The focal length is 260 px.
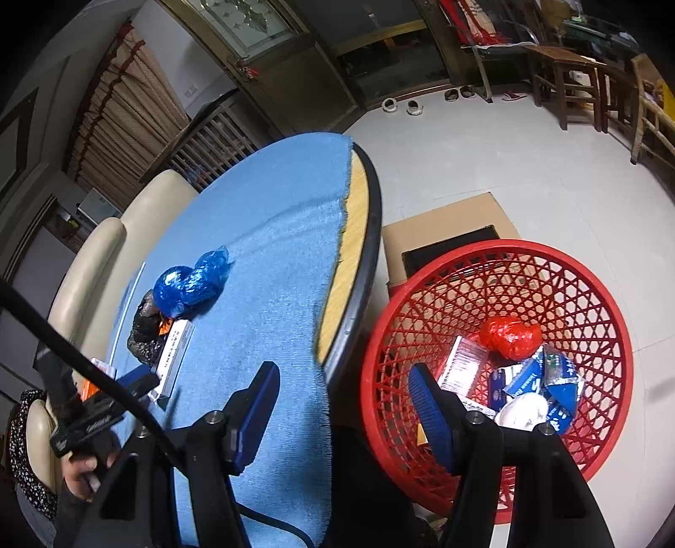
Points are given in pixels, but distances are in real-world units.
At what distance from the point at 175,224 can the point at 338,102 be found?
6.329 ft

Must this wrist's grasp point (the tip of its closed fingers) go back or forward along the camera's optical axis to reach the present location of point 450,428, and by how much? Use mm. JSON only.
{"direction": "back", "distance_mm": 58}

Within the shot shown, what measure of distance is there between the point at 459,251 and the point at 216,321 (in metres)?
0.28

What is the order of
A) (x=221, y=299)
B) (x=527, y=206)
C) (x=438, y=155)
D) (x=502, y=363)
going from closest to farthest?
(x=502, y=363), (x=221, y=299), (x=527, y=206), (x=438, y=155)

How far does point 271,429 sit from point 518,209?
1116mm

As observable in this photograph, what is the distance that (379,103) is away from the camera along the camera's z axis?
196.8 centimetres

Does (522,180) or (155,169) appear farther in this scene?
(155,169)

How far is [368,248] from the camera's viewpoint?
0.22m

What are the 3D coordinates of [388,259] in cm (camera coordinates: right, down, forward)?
(7.9, -6.3, 43.3)

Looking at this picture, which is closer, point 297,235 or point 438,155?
point 297,235

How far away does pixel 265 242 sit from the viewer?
0.31 m

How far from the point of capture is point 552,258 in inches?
7.05

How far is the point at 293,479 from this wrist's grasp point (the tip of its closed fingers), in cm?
10.6

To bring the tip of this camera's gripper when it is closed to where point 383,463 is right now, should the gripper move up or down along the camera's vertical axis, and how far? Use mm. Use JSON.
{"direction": "down", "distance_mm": 89}

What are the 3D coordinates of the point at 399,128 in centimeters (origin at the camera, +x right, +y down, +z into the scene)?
(42.7, -123.9, 157.8)

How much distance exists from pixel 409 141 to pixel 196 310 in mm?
1643

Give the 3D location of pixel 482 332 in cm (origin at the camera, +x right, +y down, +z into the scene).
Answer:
(16.3, 4.1, 26.7)

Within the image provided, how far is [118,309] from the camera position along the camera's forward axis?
640 mm

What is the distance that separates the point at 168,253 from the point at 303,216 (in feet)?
1.65

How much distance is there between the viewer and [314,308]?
211 mm

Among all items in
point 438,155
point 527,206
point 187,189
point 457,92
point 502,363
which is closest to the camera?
point 502,363

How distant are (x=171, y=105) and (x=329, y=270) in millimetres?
3188

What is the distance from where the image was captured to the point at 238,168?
2.010ft

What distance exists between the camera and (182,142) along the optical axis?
5.452ft

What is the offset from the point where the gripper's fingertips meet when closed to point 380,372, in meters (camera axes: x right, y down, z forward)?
(0.034, 0.031, 0.095)

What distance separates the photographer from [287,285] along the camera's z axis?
242mm

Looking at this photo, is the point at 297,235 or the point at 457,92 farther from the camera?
the point at 457,92
